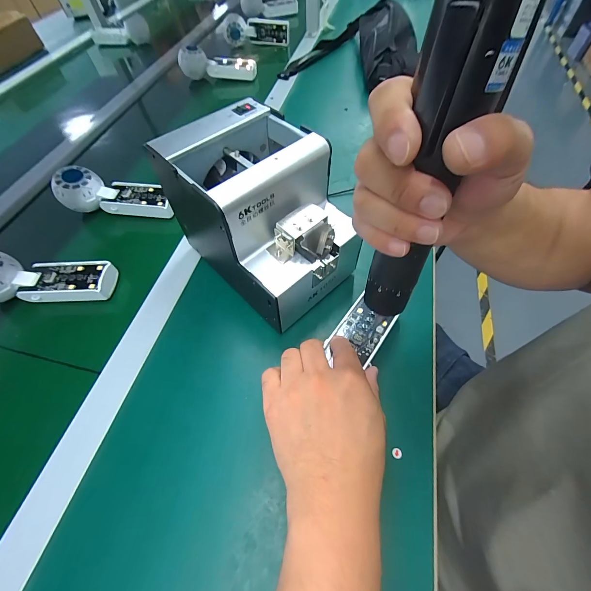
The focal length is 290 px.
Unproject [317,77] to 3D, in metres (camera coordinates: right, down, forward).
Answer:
(0.047, -0.475, 0.626)

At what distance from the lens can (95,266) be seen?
35.6 centimetres

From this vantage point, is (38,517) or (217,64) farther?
(217,64)

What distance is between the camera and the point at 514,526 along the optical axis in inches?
8.67

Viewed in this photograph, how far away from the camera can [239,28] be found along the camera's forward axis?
2.336ft

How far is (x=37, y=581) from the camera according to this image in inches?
8.64

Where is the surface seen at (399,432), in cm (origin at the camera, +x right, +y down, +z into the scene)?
(9.7, 12.7, 26.7)

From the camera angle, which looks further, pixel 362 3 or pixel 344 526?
pixel 362 3

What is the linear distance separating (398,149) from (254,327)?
9.48 inches

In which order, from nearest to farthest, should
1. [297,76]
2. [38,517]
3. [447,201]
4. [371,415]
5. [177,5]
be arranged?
[447,201] < [371,415] < [38,517] < [297,76] < [177,5]

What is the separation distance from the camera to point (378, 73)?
22.70 inches

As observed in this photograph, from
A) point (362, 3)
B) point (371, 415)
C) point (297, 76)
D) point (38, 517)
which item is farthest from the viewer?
point (362, 3)

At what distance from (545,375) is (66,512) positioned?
0.442 metres

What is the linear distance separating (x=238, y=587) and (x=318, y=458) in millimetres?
130

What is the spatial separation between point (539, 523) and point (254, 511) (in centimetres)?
21.4

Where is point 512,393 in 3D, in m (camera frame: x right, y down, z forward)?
(0.226, 0.102, 0.299)

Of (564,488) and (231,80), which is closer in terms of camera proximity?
(564,488)

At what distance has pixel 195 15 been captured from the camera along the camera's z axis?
3.744 ft

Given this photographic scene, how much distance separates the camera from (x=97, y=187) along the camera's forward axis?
419 millimetres

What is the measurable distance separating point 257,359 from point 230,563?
0.165 meters

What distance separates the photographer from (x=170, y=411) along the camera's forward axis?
0.283 meters

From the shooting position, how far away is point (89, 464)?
256 millimetres

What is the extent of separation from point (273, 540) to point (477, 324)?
113.5 cm
